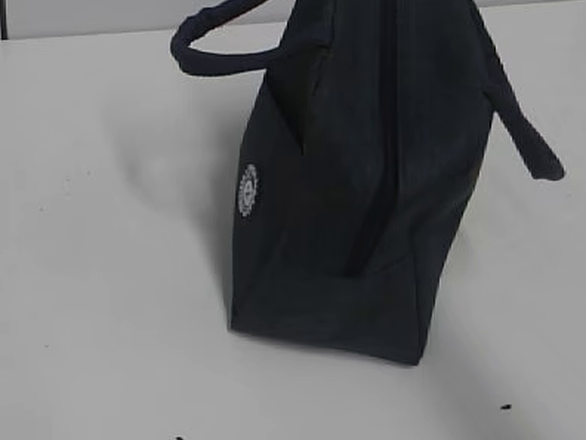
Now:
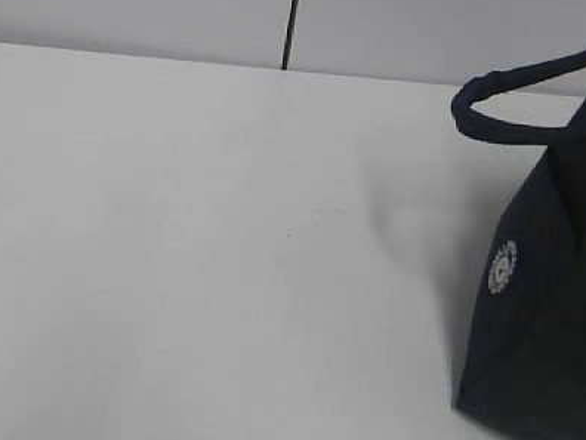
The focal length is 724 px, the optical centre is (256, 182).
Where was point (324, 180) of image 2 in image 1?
[69, 146]
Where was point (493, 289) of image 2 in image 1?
[244, 212]
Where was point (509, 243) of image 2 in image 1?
[249, 167]
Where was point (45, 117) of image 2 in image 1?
out of view
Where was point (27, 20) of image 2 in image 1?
out of view
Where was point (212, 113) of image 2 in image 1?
out of view
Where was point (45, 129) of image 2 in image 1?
out of view
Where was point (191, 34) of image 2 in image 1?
out of view
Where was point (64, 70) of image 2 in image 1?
out of view
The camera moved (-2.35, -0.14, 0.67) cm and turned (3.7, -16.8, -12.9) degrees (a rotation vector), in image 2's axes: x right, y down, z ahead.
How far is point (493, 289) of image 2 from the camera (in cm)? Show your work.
In image 1: (244, 212)
Lens distortion: small
Without the rotation = (244, 212) rotated by (-3.7, 16.8, 12.9) degrees = (448, 282)
Parallax in x = 448 - 493 = -45 px
Pixels from centre = 448 - 256 = 192 px
Depth = (focal length * move right - pixels from centre * move ahead) / parallax = (724 * (-2.35) - 192 * 0.67) / (-45) = (-1701.4 - 128.64) / (-45) = -1830.04 / (-45) = 40.7 cm
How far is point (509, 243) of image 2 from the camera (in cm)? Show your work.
In image 1: (249, 167)
Lens distortion: small
Without the rotation = (249, 167) rotated by (-3.7, 16.8, 12.9) degrees = (464, 237)
Parallax in x = 464 - 509 = -45 px
Pixels from centre = 464 - 256 = 208 px
Depth = (focal length * move right - pixels from centre * move ahead) / parallax = (724 * (-2.35) - 208 * 0.67) / (-45) = (-1701.4 - 139.36) / (-45) = -1840.76 / (-45) = 40.9 cm
